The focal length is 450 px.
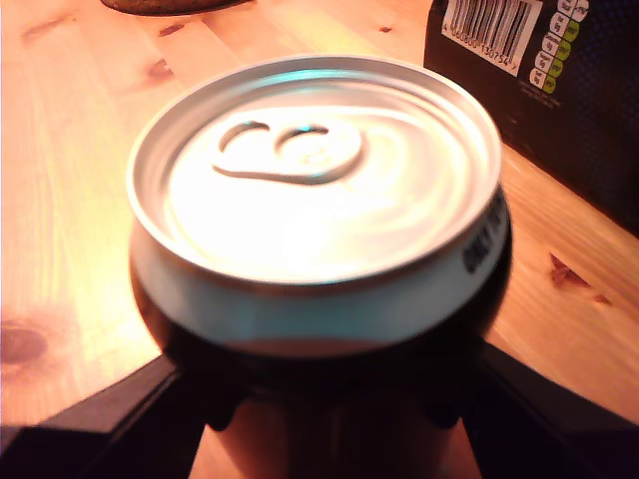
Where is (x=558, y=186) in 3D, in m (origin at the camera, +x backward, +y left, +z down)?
(-0.223, -0.114, -0.028)

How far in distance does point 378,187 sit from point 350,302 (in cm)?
2.2

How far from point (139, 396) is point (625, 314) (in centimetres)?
17.2

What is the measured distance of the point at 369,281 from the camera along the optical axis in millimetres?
66

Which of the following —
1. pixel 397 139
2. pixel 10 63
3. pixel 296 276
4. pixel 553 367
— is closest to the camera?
pixel 296 276

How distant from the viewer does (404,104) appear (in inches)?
3.57

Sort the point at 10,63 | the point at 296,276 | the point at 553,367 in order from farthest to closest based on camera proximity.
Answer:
the point at 10,63, the point at 553,367, the point at 296,276

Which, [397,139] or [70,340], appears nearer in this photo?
[397,139]

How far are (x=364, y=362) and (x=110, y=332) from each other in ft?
0.479

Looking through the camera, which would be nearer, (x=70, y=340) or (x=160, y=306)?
(x=160, y=306)

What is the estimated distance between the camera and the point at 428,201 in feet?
0.247

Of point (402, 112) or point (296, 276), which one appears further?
point (402, 112)

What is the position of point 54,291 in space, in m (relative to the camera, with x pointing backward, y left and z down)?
(-0.196, 0.117, 0.021)

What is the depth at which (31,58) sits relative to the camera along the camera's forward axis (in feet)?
1.168

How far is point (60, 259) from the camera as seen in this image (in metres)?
0.208

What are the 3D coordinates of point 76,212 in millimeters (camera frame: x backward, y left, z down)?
(-229, 126, -15)

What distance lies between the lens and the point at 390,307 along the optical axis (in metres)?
0.067

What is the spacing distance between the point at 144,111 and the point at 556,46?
23.7 centimetres

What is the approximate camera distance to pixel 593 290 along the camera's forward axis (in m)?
0.181

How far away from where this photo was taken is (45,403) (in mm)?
161

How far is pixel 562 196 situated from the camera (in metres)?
0.218

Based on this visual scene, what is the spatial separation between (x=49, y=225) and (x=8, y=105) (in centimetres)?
14.4

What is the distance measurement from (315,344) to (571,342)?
138mm
